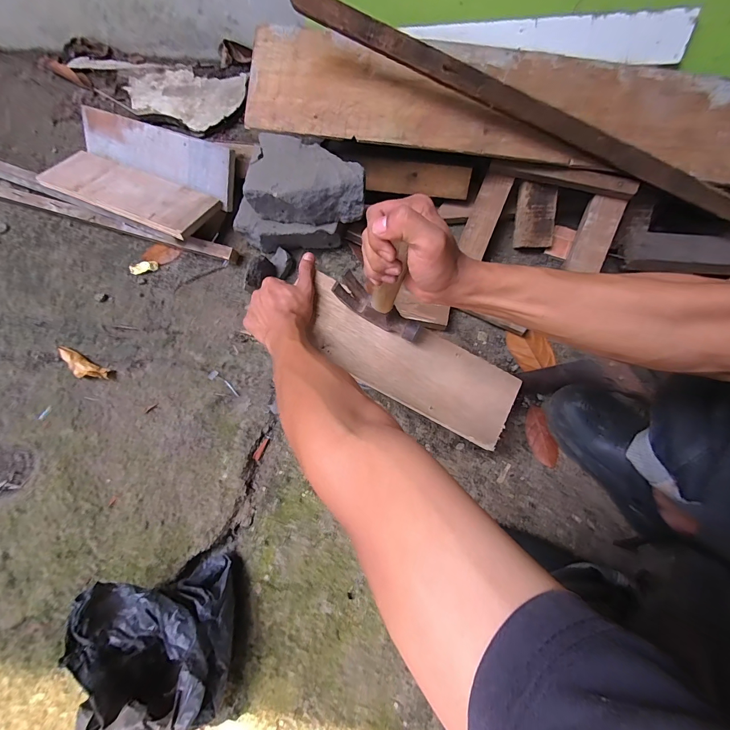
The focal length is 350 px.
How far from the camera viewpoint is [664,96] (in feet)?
1.879

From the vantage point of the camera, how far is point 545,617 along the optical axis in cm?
13.0

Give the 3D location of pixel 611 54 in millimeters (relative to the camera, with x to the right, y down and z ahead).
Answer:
(418, -526, 587)

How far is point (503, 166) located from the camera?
1.988ft

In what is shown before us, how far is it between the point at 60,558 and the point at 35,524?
0.072m

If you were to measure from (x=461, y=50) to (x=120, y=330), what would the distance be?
0.778m

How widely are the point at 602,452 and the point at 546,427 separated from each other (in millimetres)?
86

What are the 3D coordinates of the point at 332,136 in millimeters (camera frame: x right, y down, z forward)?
(-54, -384, 581)

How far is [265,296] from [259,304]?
0.044 ft

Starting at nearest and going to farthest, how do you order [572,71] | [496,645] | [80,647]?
[496,645], [80,647], [572,71]

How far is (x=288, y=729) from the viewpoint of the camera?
1.622 feet

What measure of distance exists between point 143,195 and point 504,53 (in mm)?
682

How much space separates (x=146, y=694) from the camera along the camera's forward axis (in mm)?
460

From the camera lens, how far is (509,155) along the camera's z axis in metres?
0.575

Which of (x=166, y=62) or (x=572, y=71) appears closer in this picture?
(x=572, y=71)

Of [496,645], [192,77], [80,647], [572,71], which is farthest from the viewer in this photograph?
[192,77]

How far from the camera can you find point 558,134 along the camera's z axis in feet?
1.773

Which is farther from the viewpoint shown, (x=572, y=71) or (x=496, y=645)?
(x=572, y=71)

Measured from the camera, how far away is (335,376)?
29.3cm

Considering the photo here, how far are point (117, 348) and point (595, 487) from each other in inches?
34.94

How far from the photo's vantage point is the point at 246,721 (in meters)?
0.496

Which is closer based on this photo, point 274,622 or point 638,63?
point 274,622

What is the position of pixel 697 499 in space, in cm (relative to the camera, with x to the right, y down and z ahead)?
(42.8, 17.3, 44.5)
